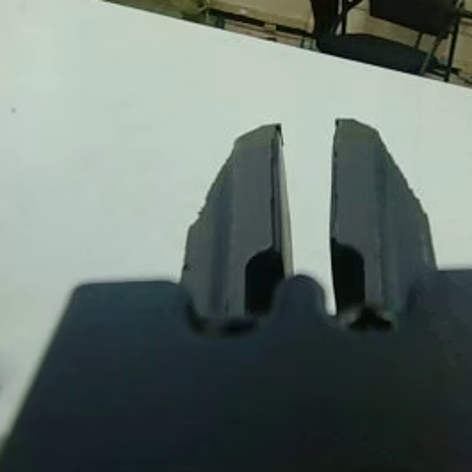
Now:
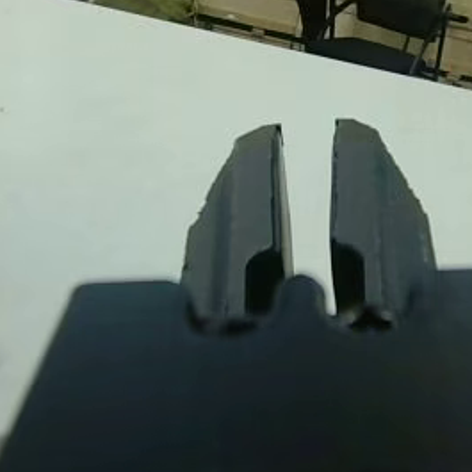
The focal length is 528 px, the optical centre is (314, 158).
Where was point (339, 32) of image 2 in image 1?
[350, 29]
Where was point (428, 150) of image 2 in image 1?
[437, 154]
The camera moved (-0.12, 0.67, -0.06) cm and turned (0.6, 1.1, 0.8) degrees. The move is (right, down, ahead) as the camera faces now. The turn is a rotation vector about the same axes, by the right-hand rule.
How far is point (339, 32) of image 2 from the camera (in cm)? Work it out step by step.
In image 1: (350, 29)
Lens distortion: small
With the camera's turn undone = (350, 29) rotated by (-0.6, -1.1, -0.8) degrees = (338, 35)
Parallax in y = 35 - 32 = 3 px, too small to triangulate
Depth by eye ≈ 240.9 cm
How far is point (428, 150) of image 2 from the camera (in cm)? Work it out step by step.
In image 1: (437, 154)
Lens distortion: small
With the camera's turn undone = (437, 154) rotated by (-0.6, -1.1, -0.8) degrees = (426, 158)
Parallax in y = 158 - 150 = 8 px, too small to triangulate
Depth by eye ≈ 44.6 cm
